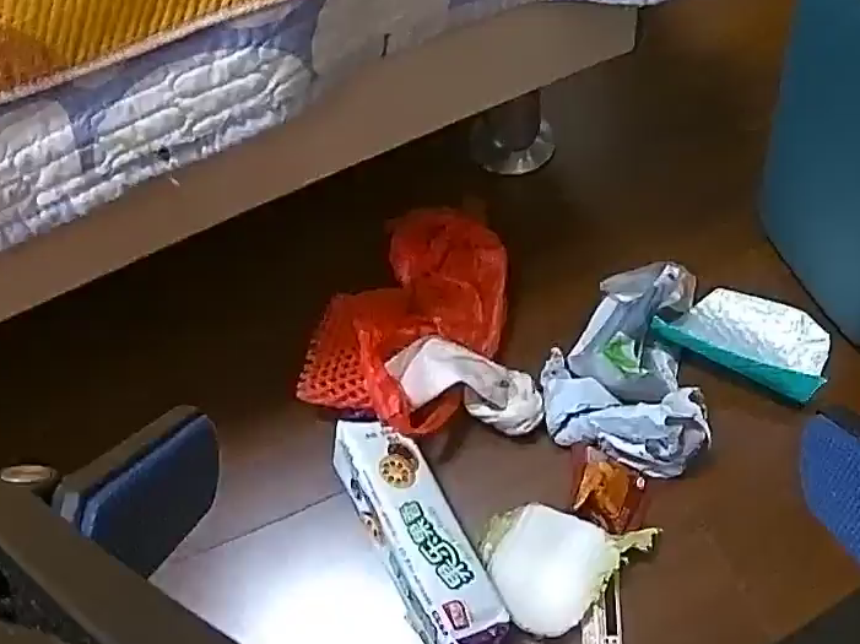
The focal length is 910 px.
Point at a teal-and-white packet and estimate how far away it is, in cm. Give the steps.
Location: (750, 342)
Opposite edges: (688, 307), (824, 370)
Size in pixels = √((824 − 688)² + (370 − 307)²) = 150 px
True size ≈ 11.5 cm
Depth = focal length × true size ÷ size in pixels = 910 × 11.5 ÷ 150 = 69.8 cm
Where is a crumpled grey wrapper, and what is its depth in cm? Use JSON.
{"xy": [627, 379], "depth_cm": 62.4}
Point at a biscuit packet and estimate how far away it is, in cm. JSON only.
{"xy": [415, 539], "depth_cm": 53.5}
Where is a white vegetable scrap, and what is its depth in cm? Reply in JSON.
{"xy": [547, 566], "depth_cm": 55.4}
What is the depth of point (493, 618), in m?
0.512
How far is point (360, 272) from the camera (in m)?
0.712
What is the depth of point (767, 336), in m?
0.660
